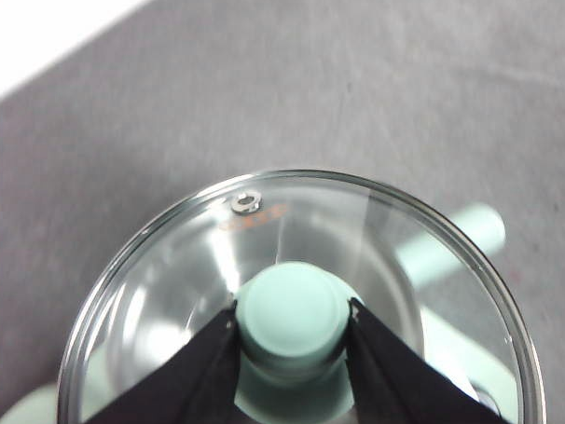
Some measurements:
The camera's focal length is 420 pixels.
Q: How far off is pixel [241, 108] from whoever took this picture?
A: Around 0.459 m.
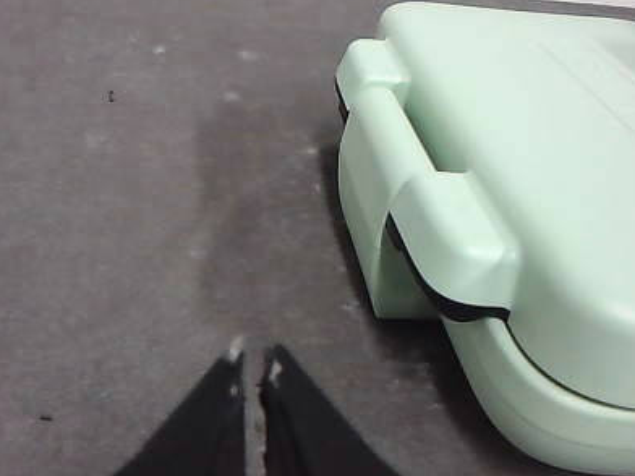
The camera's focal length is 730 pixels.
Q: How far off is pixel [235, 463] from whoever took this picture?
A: Around 0.105 m.
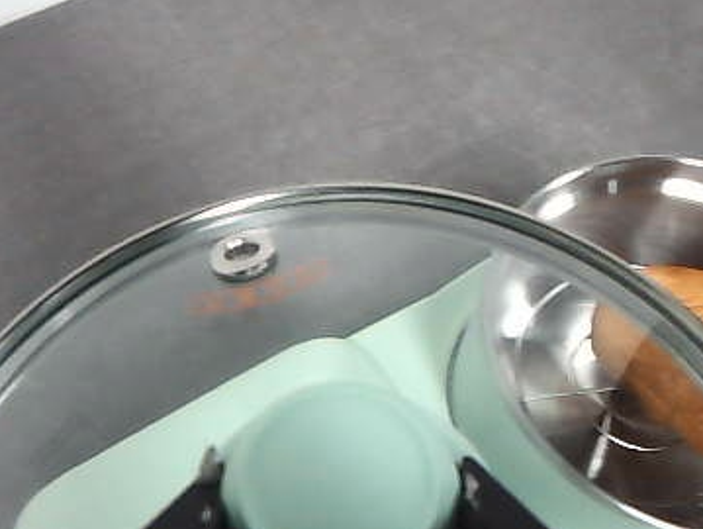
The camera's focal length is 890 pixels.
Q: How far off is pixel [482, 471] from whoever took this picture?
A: Around 0.113 m.
